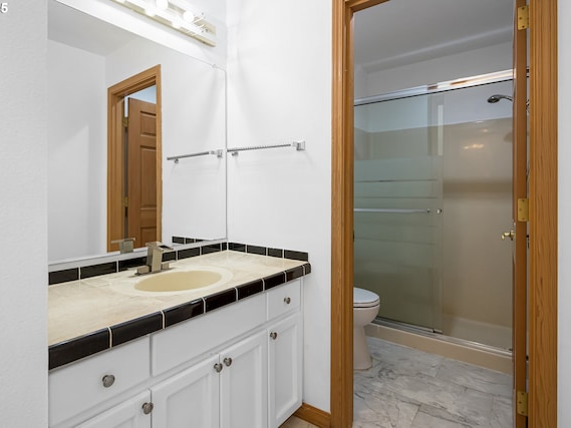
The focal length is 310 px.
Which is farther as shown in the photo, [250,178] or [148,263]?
[250,178]

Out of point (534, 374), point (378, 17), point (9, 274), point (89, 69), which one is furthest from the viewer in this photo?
point (378, 17)

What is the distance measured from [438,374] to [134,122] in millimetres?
2462

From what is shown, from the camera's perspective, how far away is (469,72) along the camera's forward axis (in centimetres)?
290

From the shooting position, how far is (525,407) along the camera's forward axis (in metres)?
1.28

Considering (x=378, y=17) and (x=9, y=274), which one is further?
(x=378, y=17)

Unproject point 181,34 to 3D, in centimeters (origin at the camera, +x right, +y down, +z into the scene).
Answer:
(-59, -101, 175)

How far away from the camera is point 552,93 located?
109 centimetres

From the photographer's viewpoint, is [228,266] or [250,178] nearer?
[228,266]

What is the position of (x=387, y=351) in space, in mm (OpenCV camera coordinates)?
(803, 1081, 2460)

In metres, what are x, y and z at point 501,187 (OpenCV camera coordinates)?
(1.89, -0.23, 2.75)

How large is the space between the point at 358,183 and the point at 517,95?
1.79 meters

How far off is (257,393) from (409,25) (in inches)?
112

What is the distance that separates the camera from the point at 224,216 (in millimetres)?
2014

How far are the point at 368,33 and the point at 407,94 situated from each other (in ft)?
2.03

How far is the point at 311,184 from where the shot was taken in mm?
1647

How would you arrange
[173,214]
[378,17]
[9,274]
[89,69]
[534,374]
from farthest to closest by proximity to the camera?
1. [378,17]
2. [173,214]
3. [89,69]
4. [534,374]
5. [9,274]

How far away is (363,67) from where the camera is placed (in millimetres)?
3285

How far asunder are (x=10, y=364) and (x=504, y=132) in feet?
11.2

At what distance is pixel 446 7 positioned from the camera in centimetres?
232

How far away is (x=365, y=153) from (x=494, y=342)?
1983mm

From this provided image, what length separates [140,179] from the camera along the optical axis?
1681 mm

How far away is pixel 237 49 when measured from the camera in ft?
6.38
